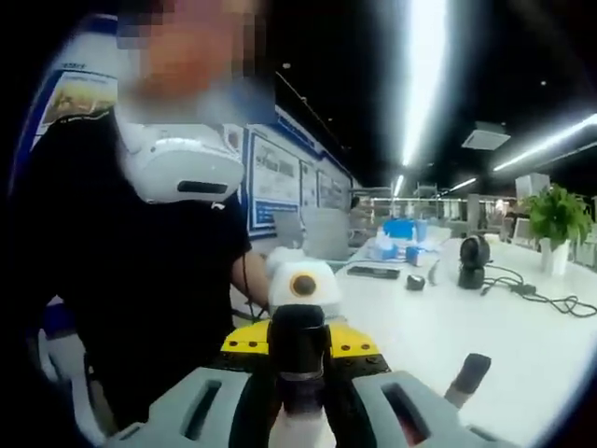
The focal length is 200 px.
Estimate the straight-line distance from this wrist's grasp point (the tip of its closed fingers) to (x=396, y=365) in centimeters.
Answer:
16.4

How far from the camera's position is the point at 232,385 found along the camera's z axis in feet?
0.15

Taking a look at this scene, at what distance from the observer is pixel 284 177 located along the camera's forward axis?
248.7 centimetres

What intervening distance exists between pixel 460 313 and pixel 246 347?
0.40 m

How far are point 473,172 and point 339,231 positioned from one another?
15.219 ft

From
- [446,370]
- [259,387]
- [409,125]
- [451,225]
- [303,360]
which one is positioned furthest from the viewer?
[451,225]

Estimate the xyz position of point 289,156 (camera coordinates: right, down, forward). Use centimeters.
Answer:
(-25.5, -101.7, 258.4)

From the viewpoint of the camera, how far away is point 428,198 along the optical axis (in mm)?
4444

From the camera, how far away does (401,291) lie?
1.406 feet

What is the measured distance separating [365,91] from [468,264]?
2663 mm

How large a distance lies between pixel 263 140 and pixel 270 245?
1.20 metres

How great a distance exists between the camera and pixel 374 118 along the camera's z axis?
9.226ft

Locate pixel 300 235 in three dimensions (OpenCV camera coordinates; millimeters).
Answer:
(-83, 64, 2244)

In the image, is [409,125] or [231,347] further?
[409,125]

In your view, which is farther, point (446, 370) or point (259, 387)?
point (446, 370)

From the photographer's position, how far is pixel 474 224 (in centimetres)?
368.2

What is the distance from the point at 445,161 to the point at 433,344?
5.29 m

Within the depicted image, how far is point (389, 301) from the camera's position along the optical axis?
0.38 metres

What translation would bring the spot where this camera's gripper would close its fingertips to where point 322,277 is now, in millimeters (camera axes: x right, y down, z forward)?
(3, -7, 69)

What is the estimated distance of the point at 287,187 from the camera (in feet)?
8.47

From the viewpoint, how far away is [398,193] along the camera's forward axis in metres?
4.97

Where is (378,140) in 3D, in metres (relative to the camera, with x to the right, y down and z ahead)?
(1.472, -1.883, 3.661)

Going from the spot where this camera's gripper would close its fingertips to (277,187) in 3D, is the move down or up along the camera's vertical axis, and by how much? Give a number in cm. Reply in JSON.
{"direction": "up", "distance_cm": 58.0}

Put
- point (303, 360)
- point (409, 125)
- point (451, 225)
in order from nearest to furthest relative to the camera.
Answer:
point (303, 360) → point (409, 125) → point (451, 225)

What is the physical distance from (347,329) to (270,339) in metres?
0.04

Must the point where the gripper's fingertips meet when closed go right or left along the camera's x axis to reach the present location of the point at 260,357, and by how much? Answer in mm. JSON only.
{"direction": "left", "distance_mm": 31}

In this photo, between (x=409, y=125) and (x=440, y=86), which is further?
(x=409, y=125)
